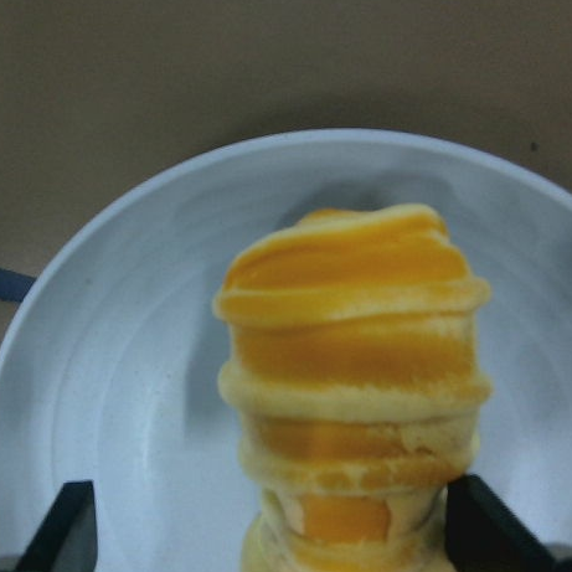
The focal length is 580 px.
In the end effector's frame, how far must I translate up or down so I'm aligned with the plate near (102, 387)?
Up 23 millimetres.

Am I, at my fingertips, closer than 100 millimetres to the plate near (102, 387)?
Yes.

